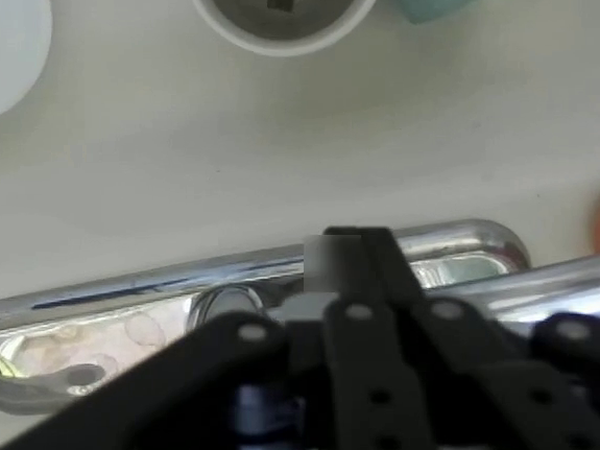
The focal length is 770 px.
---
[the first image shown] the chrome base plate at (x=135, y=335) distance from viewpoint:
33.5 centimetres
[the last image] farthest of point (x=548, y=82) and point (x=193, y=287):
Point (x=548, y=82)
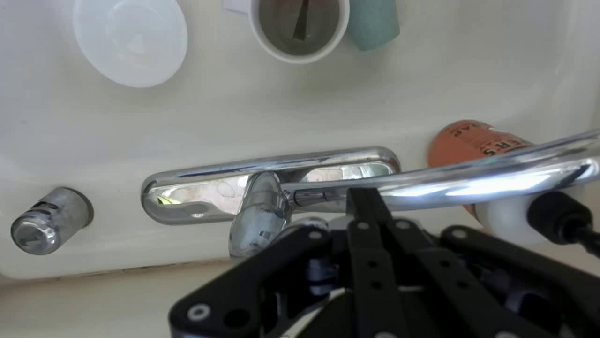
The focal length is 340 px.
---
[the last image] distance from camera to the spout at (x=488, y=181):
20.1 centimetres
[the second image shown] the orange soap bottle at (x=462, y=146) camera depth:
28.0 centimetres
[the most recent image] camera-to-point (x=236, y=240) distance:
23.4 centimetres
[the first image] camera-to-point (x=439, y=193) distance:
34.7 centimetres
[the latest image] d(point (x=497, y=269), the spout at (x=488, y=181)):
10.8 centimetres
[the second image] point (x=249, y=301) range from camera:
8.9 centimetres
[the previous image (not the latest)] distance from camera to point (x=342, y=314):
12.8 centimetres
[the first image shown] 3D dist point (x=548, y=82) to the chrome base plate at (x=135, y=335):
31.4 centimetres
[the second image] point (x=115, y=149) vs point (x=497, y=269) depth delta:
25.7 centimetres
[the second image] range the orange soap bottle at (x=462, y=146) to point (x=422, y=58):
23.6 centimetres
